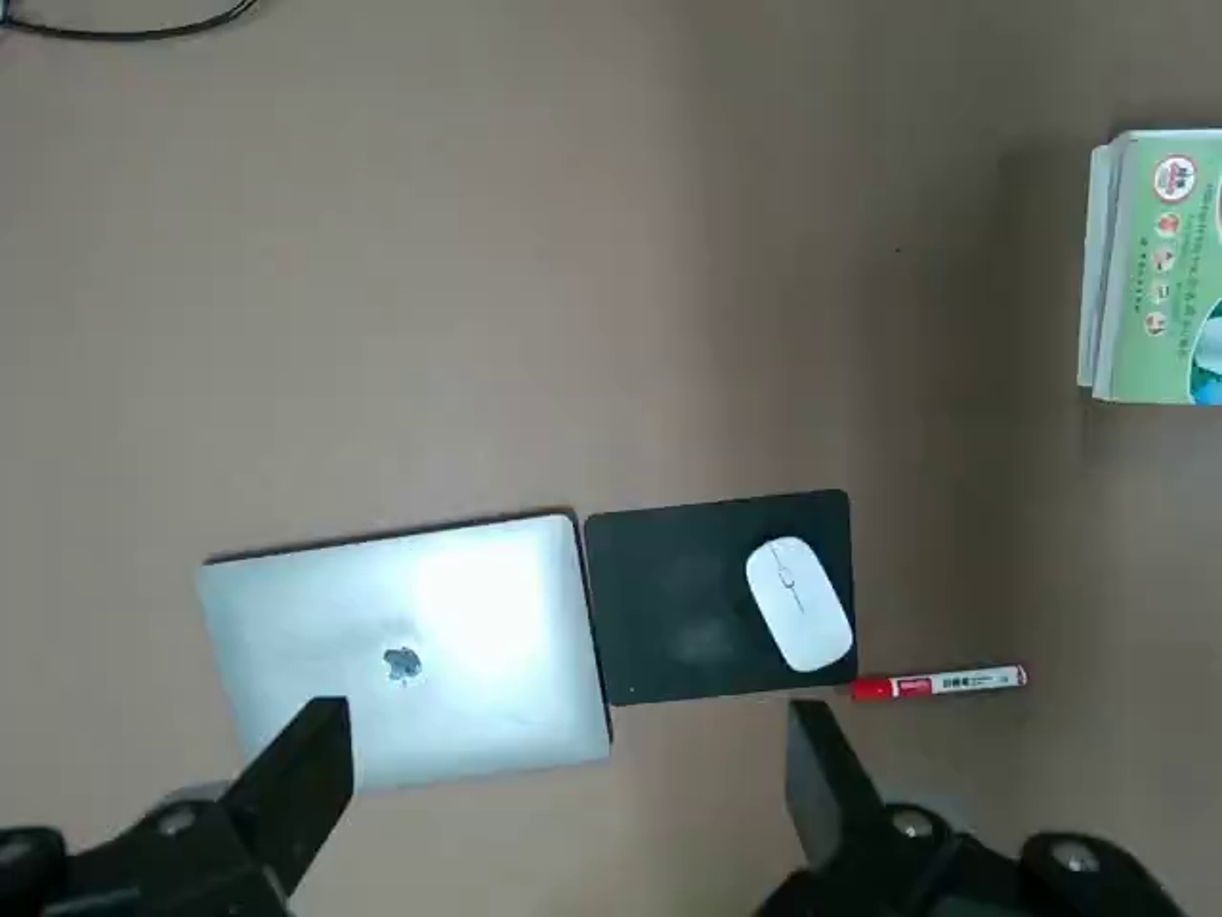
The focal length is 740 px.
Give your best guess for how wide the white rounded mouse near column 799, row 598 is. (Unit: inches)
approx. 2.3in

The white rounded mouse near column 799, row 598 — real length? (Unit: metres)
approx. 0.112m

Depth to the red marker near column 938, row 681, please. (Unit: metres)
approx. 0.595m

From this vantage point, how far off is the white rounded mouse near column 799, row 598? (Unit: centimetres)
approx. 56.7cm

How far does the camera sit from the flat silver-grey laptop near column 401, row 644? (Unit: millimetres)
approx. 590mm

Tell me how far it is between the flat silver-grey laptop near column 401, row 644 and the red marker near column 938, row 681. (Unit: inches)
approx. 17.0in

